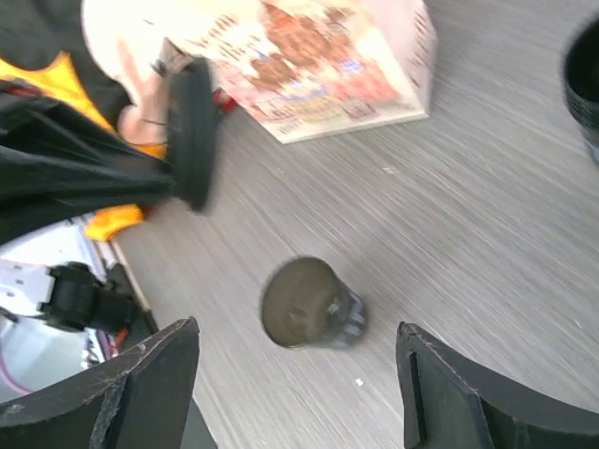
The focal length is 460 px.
How deep is the paper bag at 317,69 relative to the fingertips, in the gripper's pointing direction, in m? Format: JSON
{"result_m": 0.393}
How far should the hand move laterally to line up with the paper bag, in m? Format: JSON Count right as positive.
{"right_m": 0.017}
What left-right shift would put the TCP in line with the cup at 309,308, in m? Format: JSON Positive means right.
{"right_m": 0.009}
Suppose you drive the end effector forward by 0.3 meters. Would you still come up short of the cup at 309,308? Format: JSON
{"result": false}
